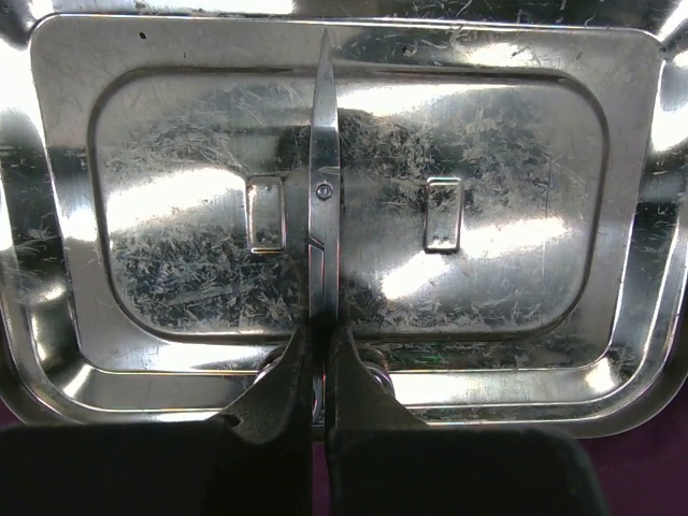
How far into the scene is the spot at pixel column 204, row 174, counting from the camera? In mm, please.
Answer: 144 mm
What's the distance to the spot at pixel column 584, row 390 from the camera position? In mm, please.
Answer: 166 mm
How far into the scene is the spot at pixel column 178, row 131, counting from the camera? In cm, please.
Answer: 14.0 cm
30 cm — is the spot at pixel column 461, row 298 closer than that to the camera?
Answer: yes
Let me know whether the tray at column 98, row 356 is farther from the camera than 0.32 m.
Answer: no
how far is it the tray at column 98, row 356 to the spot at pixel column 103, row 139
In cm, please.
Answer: 7.9 cm
